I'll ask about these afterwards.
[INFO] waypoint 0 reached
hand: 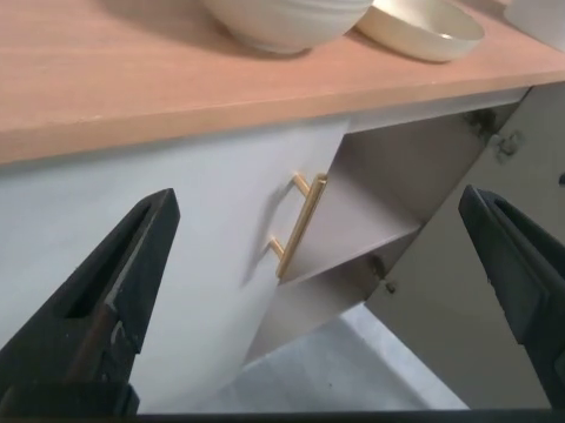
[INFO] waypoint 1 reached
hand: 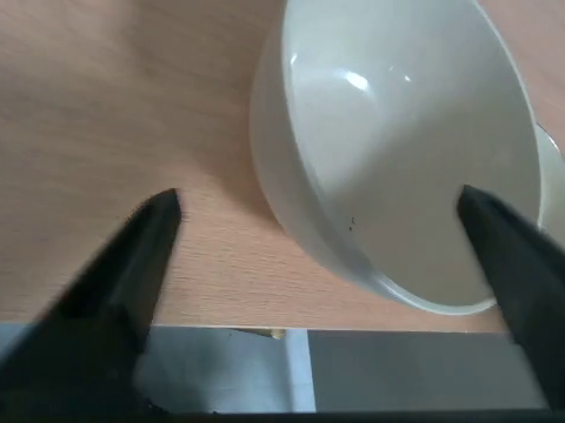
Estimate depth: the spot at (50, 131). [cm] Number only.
11.9
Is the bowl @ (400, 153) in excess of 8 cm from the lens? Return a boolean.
True
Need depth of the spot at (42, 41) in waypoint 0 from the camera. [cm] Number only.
18.0
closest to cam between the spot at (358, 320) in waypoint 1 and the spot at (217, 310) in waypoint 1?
spot at (217, 310) in waypoint 1
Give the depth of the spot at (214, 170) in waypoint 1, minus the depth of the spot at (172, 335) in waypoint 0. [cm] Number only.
-27.1
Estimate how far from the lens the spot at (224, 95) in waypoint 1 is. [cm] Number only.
15.6
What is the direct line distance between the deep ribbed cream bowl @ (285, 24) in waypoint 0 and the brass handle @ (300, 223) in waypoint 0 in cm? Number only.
18.1
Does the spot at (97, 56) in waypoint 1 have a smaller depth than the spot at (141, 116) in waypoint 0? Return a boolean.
True
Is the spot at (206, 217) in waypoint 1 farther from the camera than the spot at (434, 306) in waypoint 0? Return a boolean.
False
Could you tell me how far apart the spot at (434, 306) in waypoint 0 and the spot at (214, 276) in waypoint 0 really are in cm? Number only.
56.5
